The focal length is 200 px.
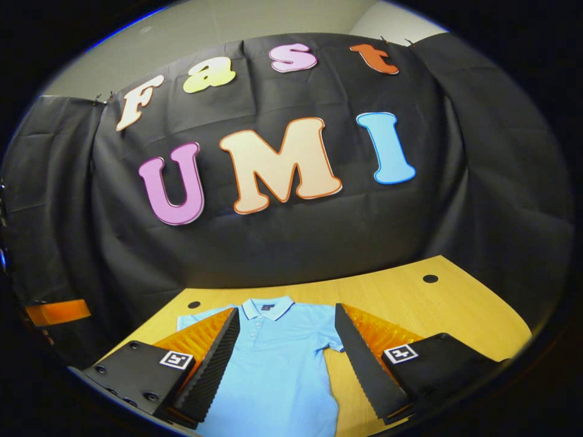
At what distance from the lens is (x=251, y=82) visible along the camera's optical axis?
0.571m

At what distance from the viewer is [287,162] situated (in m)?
0.617

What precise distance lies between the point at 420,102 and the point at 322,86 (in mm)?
459

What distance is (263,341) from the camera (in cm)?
39.3

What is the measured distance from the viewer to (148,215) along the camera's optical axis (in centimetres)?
61.7

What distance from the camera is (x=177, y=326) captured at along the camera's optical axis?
45.0 centimetres

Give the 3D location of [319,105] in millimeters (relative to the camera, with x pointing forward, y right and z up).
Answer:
(590, 106, 465)

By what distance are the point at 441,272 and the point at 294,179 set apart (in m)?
0.644

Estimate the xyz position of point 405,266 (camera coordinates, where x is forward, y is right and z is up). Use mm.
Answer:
(630, 438, -203)

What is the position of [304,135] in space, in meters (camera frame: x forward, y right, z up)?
(0.605, 0.046, 0.320)

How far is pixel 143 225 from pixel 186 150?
0.380m

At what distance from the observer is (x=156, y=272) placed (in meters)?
0.647

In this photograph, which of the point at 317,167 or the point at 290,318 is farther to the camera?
the point at 317,167

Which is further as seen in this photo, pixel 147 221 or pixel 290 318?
pixel 147 221

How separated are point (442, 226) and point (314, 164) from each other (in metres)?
0.613

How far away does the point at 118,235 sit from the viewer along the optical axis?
56.0 centimetres

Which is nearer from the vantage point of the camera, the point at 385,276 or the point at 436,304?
the point at 436,304

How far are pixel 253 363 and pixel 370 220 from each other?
0.612 m

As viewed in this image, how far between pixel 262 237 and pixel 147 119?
76.8 centimetres

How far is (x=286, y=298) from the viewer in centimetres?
59.0

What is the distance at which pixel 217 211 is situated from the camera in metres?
0.638
